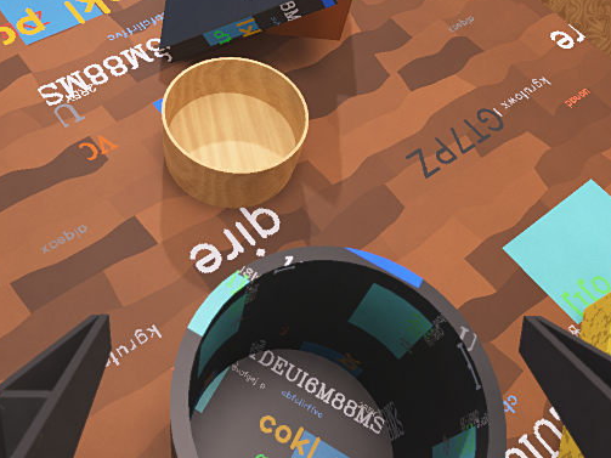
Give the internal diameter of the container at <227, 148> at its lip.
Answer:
about 50 millimeters
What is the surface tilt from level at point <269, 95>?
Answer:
about 88°
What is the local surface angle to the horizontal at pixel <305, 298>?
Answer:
about 90°
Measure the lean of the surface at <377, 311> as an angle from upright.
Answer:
about 0°
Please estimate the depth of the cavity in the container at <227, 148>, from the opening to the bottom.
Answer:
about 18 millimeters
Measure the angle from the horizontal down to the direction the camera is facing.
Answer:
about 59°
